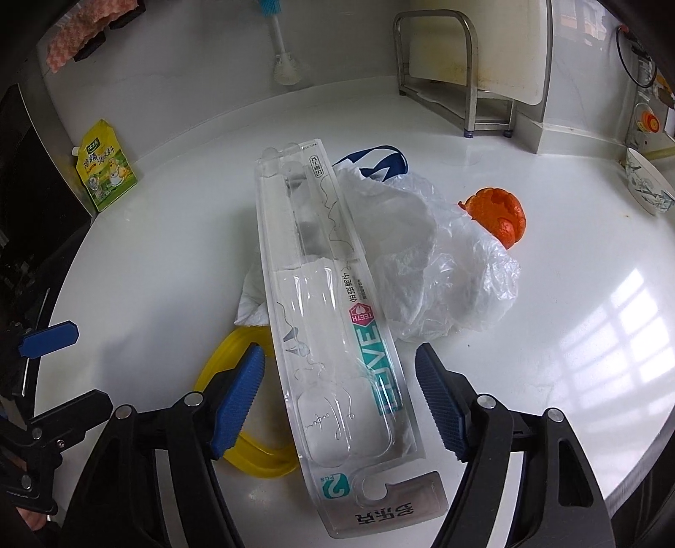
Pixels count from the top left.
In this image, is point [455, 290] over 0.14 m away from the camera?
No

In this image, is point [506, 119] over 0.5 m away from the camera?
No

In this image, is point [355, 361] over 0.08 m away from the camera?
Yes

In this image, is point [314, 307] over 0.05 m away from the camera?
Yes

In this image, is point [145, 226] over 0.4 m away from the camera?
No

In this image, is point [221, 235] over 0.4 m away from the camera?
No

